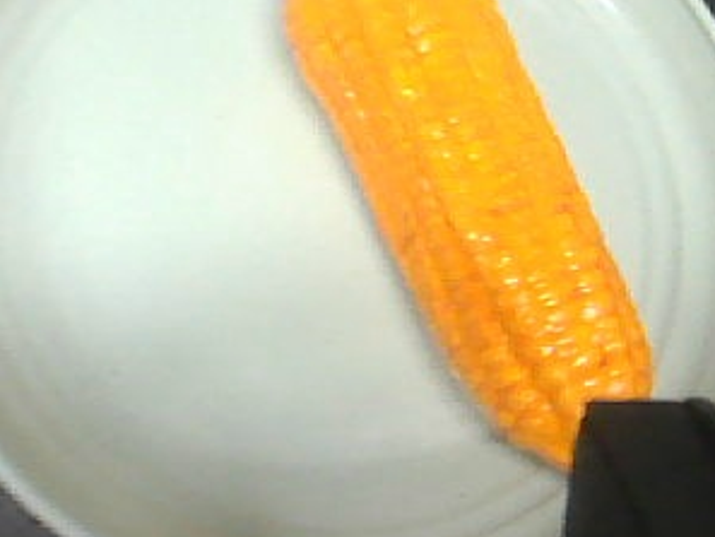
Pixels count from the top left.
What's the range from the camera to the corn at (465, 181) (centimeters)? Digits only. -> 25.1
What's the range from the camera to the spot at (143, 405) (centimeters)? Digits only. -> 25.2
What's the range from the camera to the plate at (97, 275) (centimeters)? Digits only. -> 26.1
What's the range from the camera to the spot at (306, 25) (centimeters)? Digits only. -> 27.1
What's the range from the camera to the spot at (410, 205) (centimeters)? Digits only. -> 25.8
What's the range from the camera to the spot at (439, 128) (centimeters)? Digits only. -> 25.4
